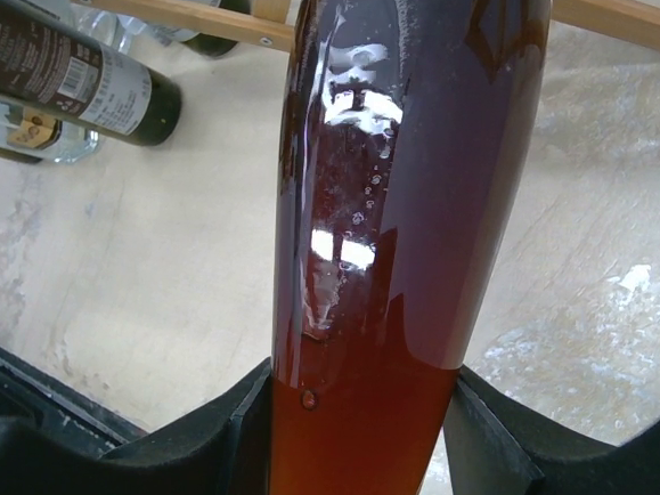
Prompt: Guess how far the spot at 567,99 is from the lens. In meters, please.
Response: That's 0.282 meters.

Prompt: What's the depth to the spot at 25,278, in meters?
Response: 0.605 meters or so.

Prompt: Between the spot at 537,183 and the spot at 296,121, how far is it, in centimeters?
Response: roughly 22.0 centimeters

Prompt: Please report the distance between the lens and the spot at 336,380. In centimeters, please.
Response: Around 11.4 centimeters.

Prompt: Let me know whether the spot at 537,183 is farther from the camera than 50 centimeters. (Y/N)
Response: N.

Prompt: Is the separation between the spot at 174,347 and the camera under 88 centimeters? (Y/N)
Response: Y.

